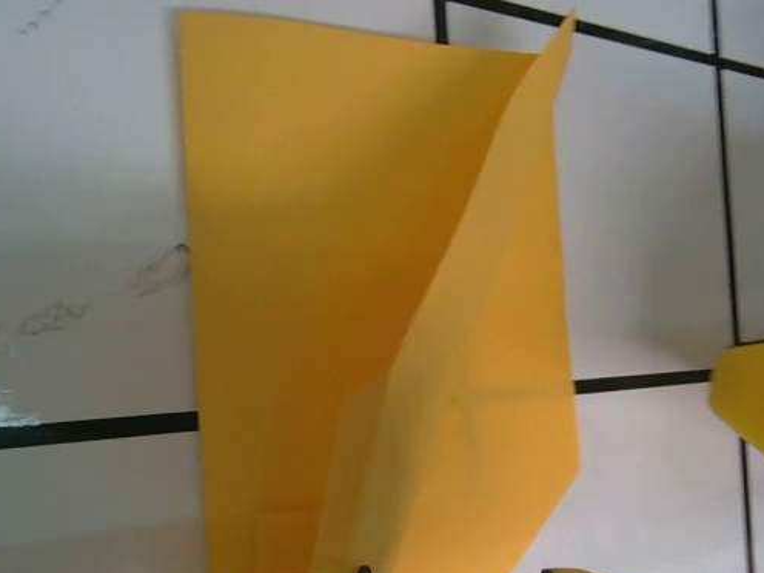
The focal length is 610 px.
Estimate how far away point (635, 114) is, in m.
0.18
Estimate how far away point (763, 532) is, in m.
0.20
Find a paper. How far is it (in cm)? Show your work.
Pixel: (387, 401)
Endpoints: (197, 376), (569, 372)
Span in pixels = sqrt((569 - 197)^2 + (376 - 372)^2) = 372 px
Actual span: about 9.2 cm
Distance from the camera = focal length * actual span / span in pixels = 610 * 9.2 / 372 = 15.1 cm
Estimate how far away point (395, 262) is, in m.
0.14
